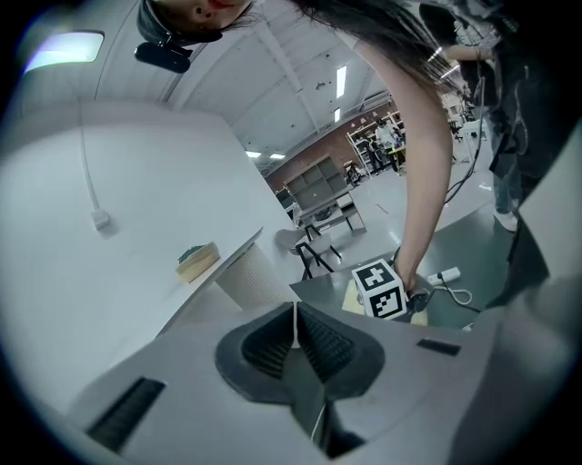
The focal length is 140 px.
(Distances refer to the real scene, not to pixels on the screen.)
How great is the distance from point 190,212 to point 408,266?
1212 millimetres

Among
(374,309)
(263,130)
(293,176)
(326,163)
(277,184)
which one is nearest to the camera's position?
(374,309)

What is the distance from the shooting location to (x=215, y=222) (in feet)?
3.442

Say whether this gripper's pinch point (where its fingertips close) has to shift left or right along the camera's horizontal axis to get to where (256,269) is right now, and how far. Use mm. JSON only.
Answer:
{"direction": "left", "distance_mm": 171}

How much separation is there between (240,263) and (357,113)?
19.668 feet

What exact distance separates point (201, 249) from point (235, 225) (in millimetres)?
738

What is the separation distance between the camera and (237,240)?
1180mm

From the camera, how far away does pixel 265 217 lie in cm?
166.4

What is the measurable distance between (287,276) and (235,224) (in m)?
0.824

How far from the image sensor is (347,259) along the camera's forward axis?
1760 millimetres

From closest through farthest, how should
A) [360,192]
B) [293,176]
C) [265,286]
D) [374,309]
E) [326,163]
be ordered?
[374,309] < [265,286] < [326,163] < [293,176] < [360,192]

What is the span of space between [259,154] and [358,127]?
3702 mm

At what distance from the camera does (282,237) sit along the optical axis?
64.36 inches

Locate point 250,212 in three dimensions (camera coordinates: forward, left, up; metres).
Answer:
(1.479, 0.458, 0.242)

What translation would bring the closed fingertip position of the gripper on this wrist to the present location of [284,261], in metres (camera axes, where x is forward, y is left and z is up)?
(1.516, 0.097, -0.279)

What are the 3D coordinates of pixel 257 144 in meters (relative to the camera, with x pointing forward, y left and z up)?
(3.470, 0.970, 2.562)

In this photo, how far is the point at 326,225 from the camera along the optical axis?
2.376 metres

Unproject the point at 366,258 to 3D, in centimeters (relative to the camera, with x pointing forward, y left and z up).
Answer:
(156.4, -93.7, -30.8)

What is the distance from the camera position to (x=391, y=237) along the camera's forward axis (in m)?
1.568

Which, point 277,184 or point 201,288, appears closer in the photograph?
point 201,288

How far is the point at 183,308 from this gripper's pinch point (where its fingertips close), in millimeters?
357

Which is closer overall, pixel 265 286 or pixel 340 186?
pixel 265 286

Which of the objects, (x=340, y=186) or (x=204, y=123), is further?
(x=340, y=186)

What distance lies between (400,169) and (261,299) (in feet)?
14.580

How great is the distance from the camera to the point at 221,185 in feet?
4.120

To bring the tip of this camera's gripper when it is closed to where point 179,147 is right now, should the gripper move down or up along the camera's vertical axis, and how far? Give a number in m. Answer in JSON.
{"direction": "up", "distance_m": 0.865}

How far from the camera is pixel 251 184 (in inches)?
66.97
